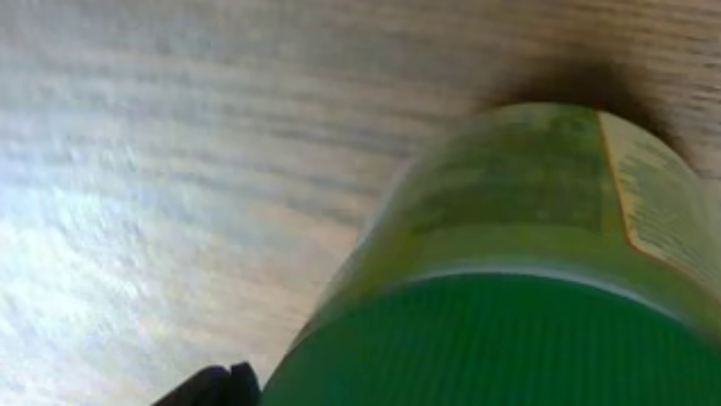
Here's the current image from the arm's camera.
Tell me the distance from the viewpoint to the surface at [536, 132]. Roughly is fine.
About 4 inches
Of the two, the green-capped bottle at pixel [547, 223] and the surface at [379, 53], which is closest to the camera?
The green-capped bottle at pixel [547, 223]
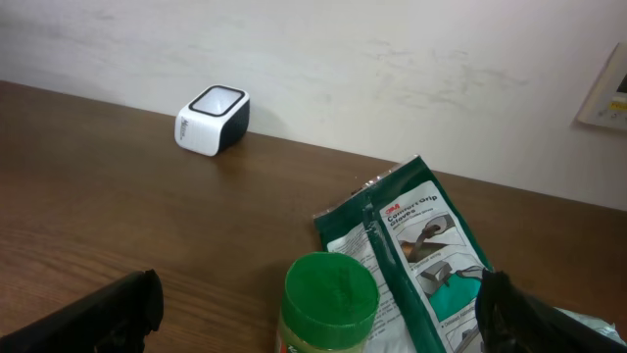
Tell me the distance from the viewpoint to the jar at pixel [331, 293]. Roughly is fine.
About 8 inches
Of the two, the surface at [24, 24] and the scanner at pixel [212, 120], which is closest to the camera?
The scanner at pixel [212, 120]
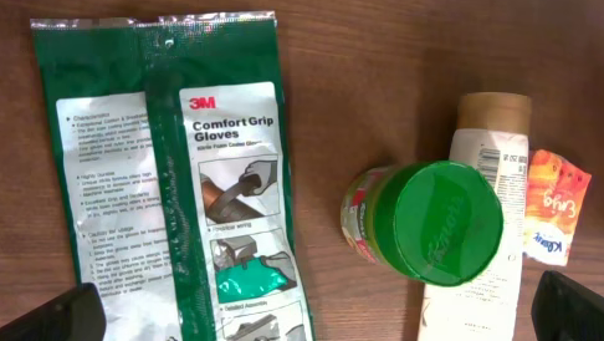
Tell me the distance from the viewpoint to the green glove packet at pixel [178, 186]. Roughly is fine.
About 10 inches
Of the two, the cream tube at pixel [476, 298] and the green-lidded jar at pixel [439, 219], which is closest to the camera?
The green-lidded jar
